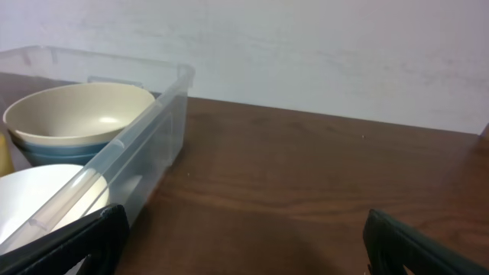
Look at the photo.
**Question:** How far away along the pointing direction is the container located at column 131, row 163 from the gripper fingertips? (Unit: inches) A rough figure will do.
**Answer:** 5 in

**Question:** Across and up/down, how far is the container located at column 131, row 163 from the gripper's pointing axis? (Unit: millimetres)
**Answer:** left 103 mm and down 46 mm

